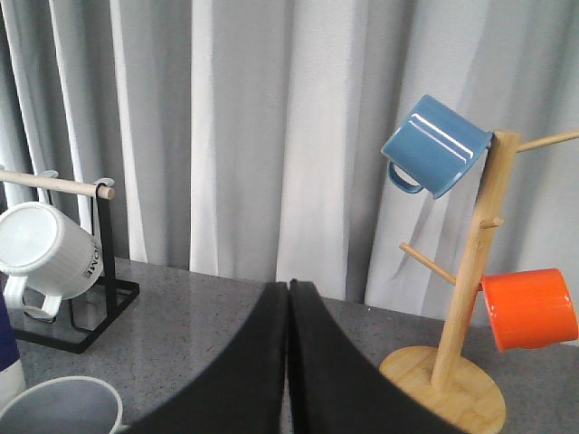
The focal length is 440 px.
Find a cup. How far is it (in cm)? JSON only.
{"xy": [435, 145], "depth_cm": 37.2}
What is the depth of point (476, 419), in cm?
44.5
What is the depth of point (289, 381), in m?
0.10
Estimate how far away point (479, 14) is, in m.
0.46
